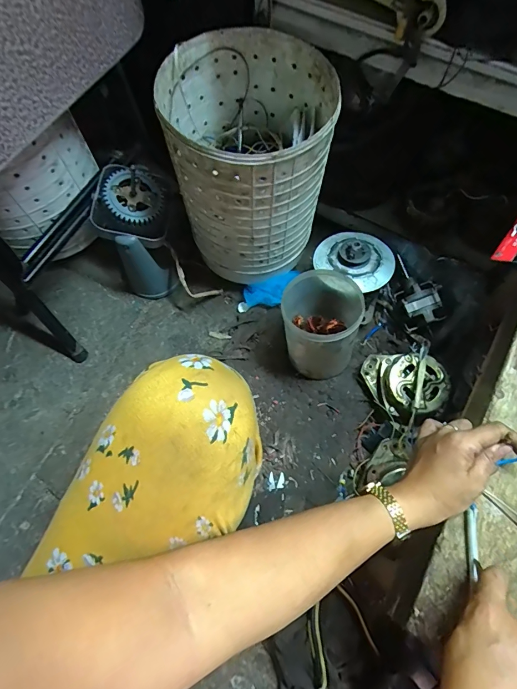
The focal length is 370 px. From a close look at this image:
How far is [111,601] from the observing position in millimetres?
223

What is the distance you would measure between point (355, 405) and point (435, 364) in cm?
16.5

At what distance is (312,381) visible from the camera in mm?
735

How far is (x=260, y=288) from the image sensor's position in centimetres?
79.9

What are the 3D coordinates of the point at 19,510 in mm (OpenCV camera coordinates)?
(-425, 295, 665)

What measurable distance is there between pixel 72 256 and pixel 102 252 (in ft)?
0.222

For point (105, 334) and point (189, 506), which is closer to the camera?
point (189, 506)

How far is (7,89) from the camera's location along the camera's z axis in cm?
46.8

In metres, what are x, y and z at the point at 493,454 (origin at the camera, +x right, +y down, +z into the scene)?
(0.229, 0.107, 0.364)

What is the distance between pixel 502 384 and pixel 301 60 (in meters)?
0.542

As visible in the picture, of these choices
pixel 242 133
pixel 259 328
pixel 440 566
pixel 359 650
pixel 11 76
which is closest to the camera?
pixel 440 566

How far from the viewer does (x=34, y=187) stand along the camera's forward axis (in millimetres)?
642

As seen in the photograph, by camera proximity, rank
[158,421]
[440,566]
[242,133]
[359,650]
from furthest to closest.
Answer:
[242,133], [359,650], [440,566], [158,421]

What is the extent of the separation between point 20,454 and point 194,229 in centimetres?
53.5

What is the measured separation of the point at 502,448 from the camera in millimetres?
363

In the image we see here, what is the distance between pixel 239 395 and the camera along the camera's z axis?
0.947 ft

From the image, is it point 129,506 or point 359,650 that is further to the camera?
point 359,650

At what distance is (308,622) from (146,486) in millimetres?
463

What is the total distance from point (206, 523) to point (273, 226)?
1.567ft

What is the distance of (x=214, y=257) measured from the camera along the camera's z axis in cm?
74.8

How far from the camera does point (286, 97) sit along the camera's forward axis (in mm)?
638

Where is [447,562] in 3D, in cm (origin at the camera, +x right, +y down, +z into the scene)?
(18.1, 20.8, 35.8)
